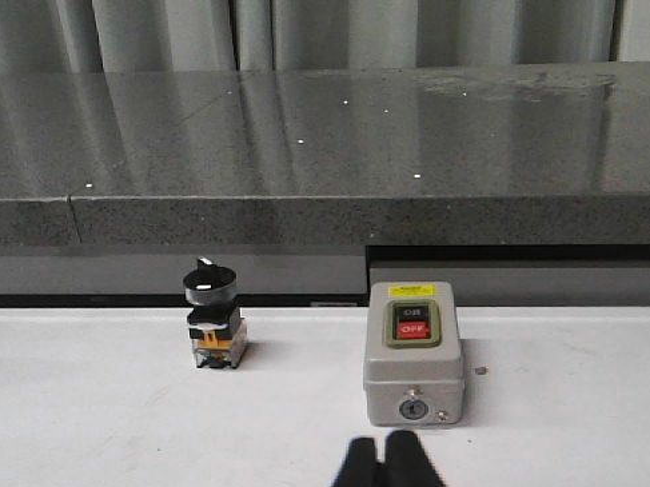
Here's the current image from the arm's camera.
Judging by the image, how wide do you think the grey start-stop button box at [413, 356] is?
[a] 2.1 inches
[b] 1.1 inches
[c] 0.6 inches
a
